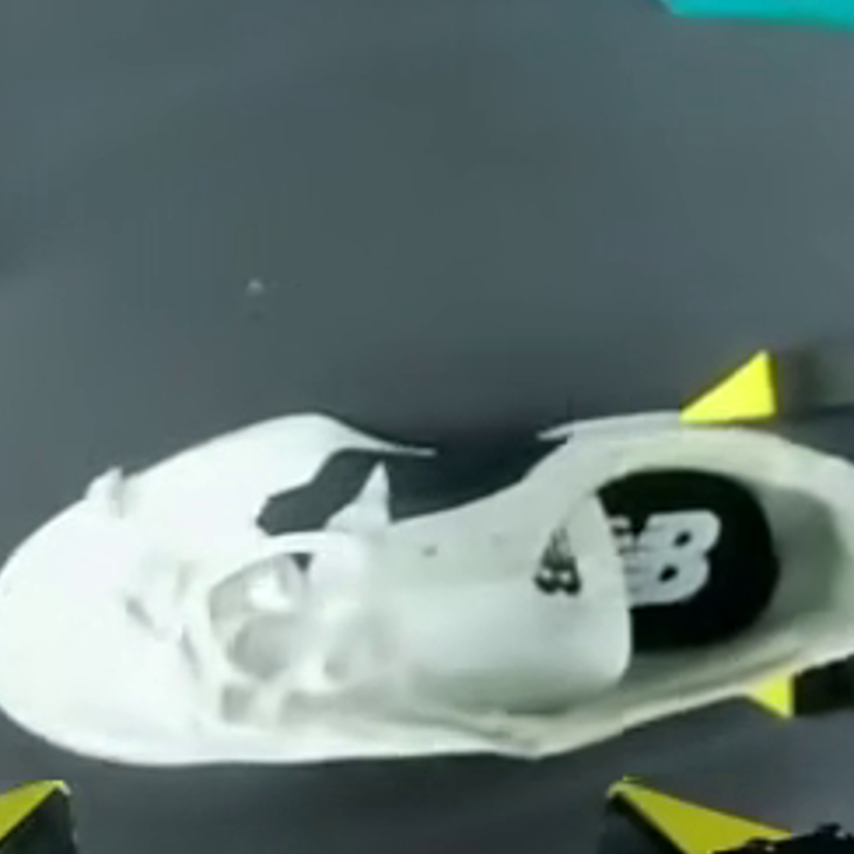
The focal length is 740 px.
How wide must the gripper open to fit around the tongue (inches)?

about 2.3 inches

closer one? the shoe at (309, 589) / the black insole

the shoe

